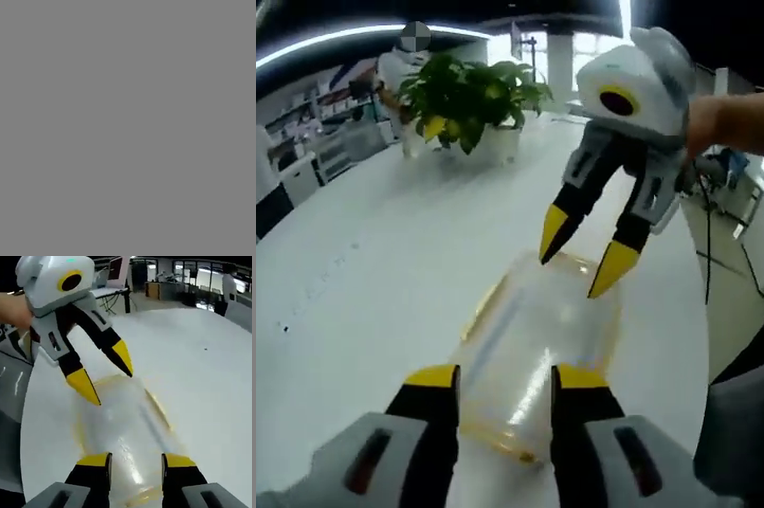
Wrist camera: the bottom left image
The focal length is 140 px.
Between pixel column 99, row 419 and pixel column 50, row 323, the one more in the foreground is pixel column 50, row 323.
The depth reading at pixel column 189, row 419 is 23.1 cm.
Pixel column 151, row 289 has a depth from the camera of 415.7 cm.
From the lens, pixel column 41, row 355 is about 48.3 cm away.
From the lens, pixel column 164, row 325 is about 55.4 cm away.
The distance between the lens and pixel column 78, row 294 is 13.2 cm.
